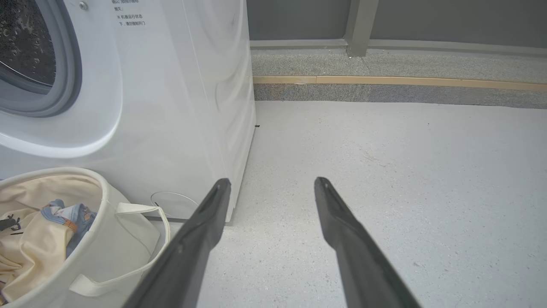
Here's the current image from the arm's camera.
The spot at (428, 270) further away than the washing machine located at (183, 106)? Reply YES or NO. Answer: YES
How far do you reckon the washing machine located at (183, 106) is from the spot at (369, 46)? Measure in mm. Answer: about 1046 millimeters
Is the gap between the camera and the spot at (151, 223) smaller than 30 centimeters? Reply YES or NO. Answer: NO
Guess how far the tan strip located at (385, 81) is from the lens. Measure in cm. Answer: about 87.1 centimeters
